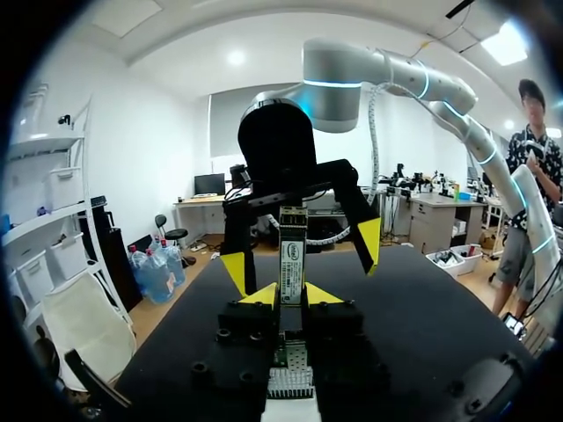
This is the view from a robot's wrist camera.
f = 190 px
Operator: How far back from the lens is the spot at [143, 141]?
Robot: About 1.64m
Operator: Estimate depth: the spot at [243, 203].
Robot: About 0.18m
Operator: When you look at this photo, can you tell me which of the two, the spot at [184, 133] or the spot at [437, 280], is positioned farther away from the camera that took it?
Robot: The spot at [184, 133]
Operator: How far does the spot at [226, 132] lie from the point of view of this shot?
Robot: About 2.78m
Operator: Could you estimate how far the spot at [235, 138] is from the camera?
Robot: About 2.80m
